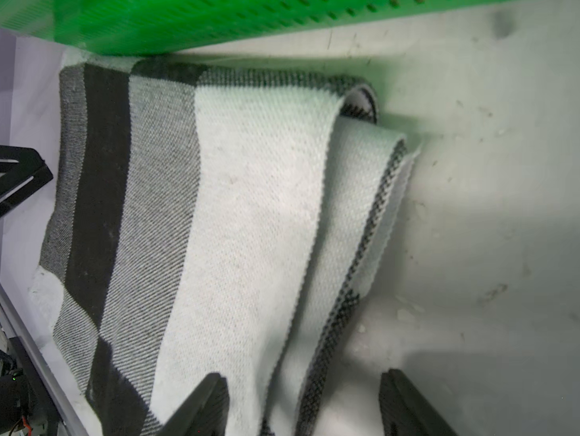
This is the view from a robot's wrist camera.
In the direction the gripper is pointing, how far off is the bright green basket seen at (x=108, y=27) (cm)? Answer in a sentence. The fingertips would draw level with the bright green basket seen at (x=108, y=27) after a forward move of 11.9 centimetres.
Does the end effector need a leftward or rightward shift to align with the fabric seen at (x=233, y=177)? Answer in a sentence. With respect to the fingers, the fabric seen at (x=233, y=177) is located on the left.
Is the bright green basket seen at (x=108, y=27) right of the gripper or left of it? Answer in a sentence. To line up with the bright green basket seen at (x=108, y=27), the gripper must shift left.
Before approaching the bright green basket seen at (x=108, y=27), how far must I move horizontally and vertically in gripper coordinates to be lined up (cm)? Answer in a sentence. To line the gripper up with the bright green basket seen at (x=108, y=27) in its own frame, it should move 11.0 centimetres to the left and 11.8 centimetres up.
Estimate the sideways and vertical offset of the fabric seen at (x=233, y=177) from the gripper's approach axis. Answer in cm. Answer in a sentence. To line the gripper up with the fabric seen at (x=233, y=177) in its own frame, it should move 3.1 centimetres to the left and 5.7 centimetres up.
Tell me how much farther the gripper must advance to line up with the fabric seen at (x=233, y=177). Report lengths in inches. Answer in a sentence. In the pointing direction, the distance still to close between the jaws and the fabric seen at (x=233, y=177) is 2.0 inches.
